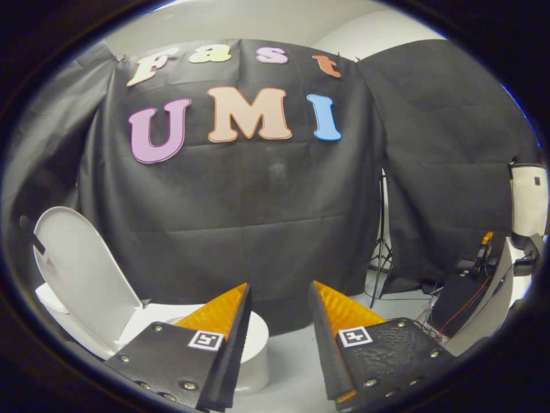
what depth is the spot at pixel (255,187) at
744 mm or so.
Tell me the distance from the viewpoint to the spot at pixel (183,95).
That's 645 mm.
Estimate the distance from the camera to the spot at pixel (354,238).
It's roughly 847 mm from the lens.
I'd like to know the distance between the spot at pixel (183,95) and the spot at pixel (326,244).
They're about 1033 mm apart.
